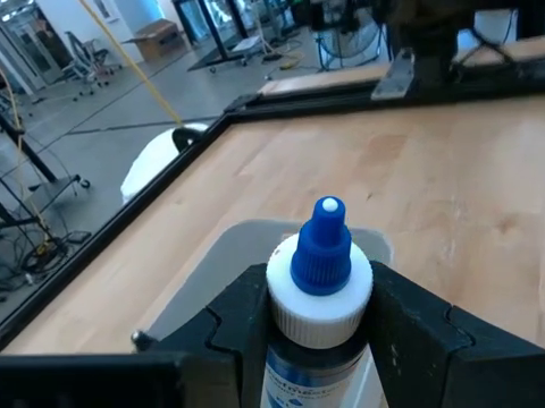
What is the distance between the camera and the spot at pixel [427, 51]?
Depth: 0.469 metres.
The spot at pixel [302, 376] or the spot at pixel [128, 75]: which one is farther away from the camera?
The spot at pixel [128, 75] is farther.
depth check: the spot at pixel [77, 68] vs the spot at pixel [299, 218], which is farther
The farther one is the spot at pixel [77, 68].
